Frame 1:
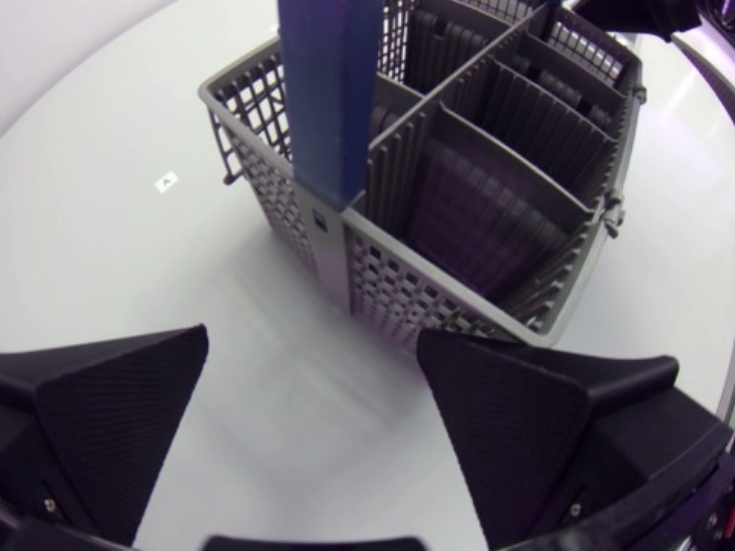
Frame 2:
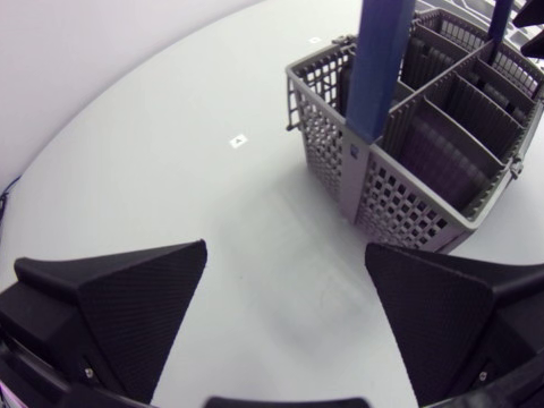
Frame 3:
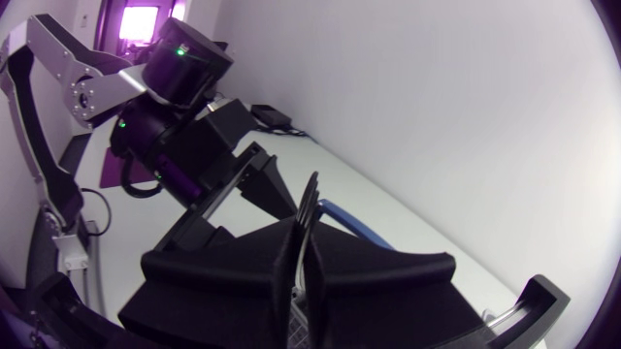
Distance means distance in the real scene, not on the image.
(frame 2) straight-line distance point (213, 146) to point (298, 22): 31.9 centimetres
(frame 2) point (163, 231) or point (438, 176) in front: Point (438, 176)
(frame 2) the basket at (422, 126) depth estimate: 14.5 centimetres
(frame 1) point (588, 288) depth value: 21.2 centimetres
